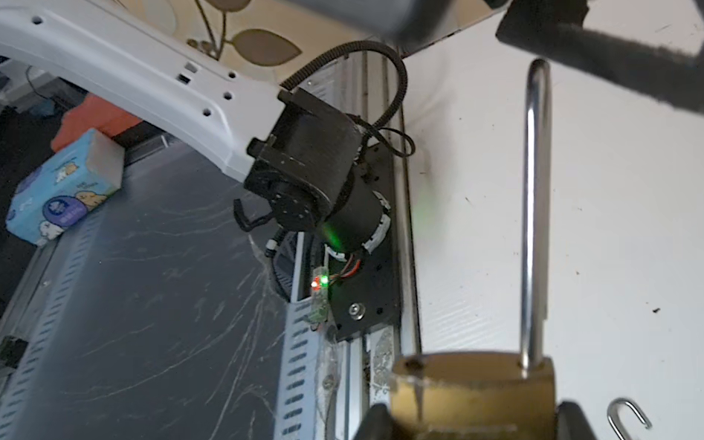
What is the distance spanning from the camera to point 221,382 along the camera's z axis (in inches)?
20.35

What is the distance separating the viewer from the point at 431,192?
49.2 cm

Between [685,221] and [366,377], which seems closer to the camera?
[685,221]

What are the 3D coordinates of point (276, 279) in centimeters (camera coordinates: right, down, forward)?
(-6.6, 5.2, 54.1)

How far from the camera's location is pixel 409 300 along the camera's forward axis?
44.2 centimetres

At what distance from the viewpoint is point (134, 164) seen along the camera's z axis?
34.05 inches

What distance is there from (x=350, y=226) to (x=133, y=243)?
1.255 ft

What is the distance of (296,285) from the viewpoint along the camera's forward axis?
1.699ft

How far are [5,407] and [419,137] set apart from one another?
532mm

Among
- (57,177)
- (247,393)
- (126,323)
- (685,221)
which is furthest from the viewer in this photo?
(57,177)

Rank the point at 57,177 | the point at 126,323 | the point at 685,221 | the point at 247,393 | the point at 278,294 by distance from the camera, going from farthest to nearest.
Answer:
the point at 57,177 > the point at 126,323 > the point at 278,294 > the point at 247,393 > the point at 685,221

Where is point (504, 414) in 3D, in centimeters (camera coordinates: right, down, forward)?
(2.6, 3.1, 8.6)

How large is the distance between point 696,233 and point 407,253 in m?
0.246

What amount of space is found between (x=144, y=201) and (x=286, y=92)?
43.7cm

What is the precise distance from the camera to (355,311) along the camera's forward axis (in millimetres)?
453

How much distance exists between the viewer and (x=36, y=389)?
67.8 cm

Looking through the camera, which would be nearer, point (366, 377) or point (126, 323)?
point (366, 377)

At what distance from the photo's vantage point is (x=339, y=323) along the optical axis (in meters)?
0.458

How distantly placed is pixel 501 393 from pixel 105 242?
766mm

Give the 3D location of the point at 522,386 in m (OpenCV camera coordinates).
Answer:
(0.029, 0.027, 0.085)

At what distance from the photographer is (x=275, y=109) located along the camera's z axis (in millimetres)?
405

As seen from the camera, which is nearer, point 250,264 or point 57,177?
point 250,264

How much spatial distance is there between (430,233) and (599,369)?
19.0 centimetres
